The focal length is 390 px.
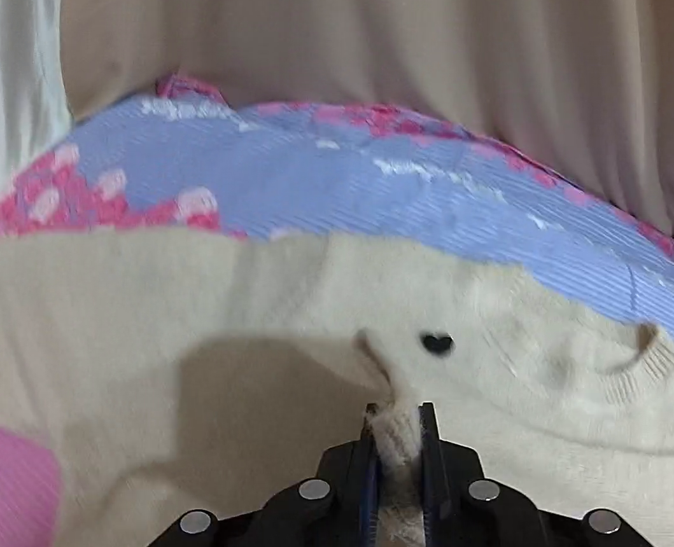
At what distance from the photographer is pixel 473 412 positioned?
0.195 metres

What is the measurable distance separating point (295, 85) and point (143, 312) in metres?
0.331

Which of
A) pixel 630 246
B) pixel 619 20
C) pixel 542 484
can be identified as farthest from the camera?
pixel 630 246

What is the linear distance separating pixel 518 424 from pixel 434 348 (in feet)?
0.220

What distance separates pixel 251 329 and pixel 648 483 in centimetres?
27.0

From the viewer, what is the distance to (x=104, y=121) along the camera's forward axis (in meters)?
0.358

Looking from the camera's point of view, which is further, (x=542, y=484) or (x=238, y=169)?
(x=238, y=169)

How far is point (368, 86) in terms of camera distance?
1.334ft

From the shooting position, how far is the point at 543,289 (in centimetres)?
26.3

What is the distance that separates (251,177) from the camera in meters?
0.312

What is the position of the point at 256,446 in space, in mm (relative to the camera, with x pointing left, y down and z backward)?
(41, 81, -172)

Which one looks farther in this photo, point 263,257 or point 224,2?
point 224,2

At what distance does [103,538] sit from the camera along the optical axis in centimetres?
12.7

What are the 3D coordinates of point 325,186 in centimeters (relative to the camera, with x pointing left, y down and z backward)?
(1.0, -7.0, -31.1)

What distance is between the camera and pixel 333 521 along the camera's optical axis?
66 millimetres

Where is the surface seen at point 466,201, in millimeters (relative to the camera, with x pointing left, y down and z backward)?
(-109, -63, -318)

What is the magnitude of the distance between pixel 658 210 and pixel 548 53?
0.774ft

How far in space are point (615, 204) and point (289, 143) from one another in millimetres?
380

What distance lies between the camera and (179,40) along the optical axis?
0.389m

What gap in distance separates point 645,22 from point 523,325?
0.946 feet

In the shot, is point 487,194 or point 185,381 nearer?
point 185,381

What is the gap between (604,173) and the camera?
35.8 centimetres

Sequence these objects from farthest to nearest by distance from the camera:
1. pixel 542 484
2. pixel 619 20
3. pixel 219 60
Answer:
pixel 219 60 → pixel 619 20 → pixel 542 484
